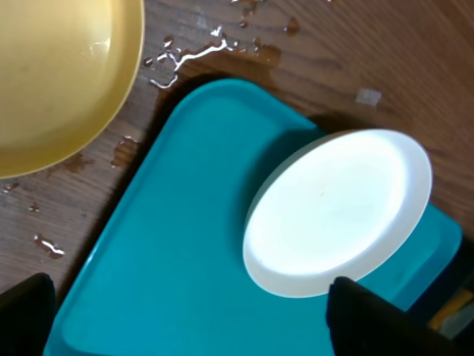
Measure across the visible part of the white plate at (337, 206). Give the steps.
True size ~ 19.0 cm
Edges: (247, 269), (424, 151)
Apparent size = sqrt((424 - 247)**2 + (269 - 151)**2) = 213 px
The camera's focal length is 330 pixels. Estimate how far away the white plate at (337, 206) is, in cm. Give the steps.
Distance from the camera = focal length * true size / apparent size = 330 * 19.0 / 213 = 29.4 cm
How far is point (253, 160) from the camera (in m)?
0.280
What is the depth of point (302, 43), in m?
0.252
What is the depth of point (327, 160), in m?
0.292
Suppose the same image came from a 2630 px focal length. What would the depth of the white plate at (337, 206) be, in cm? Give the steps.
Distance from the camera = focal length * true size / apparent size = 2630 * 19.0 / 213 = 234.6 cm
